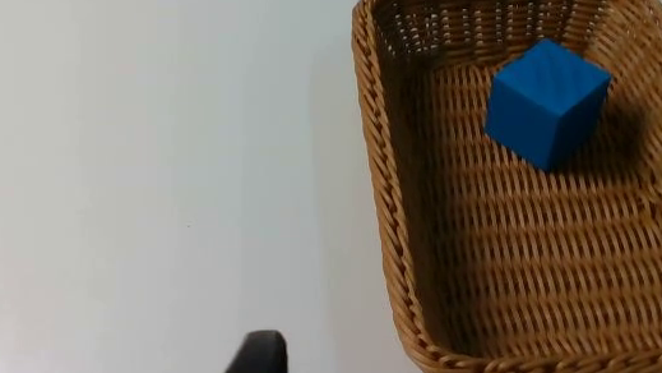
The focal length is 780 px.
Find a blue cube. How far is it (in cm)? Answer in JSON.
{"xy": [546, 102], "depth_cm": 45.9}
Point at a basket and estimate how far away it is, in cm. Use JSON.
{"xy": [376, 133], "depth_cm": 45.2}
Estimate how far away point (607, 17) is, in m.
0.541
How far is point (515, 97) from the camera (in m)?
0.472
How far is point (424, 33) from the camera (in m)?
0.557
